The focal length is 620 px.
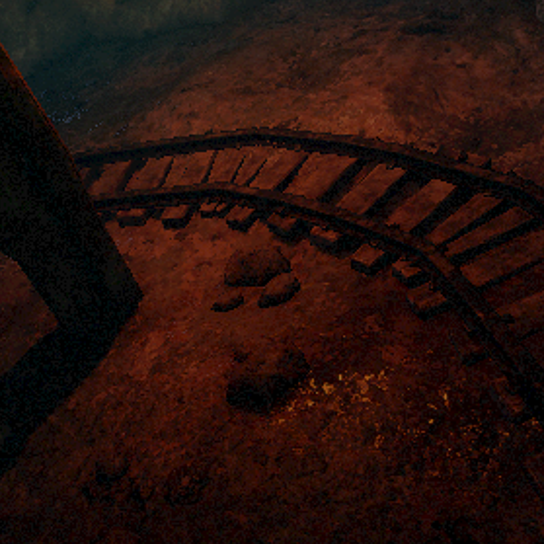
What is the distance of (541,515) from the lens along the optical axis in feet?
8.08

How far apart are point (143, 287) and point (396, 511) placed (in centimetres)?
235

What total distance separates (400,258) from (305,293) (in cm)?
60

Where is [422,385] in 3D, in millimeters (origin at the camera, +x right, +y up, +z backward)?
(750, -582, -3109)

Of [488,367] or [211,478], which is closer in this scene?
[211,478]

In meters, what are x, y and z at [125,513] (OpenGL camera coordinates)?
(-0.71, -1.18, -2.88)

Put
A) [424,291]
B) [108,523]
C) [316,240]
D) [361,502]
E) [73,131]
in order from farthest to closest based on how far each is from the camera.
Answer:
1. [73,131]
2. [316,240]
3. [424,291]
4. [108,523]
5. [361,502]

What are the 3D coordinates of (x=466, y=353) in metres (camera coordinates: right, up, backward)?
(0.96, -0.42, -3.08)

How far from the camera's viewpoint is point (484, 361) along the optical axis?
121 inches

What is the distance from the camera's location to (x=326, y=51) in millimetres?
6098

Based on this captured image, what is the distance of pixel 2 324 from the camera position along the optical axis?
4509 mm

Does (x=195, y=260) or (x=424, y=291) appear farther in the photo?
(x=195, y=260)

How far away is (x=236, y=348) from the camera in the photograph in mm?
3442

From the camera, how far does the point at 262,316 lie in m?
3.77

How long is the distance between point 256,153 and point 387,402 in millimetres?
2639

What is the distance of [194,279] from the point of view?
4.27 metres

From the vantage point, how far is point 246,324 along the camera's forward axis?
147 inches

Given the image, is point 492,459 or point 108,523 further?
point 108,523

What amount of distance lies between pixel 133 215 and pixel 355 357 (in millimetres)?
2387

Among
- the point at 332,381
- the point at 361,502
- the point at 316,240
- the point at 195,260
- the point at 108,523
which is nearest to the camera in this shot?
the point at 361,502

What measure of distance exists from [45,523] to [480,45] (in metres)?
4.81

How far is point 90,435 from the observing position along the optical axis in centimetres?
347

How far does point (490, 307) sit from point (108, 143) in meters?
4.35
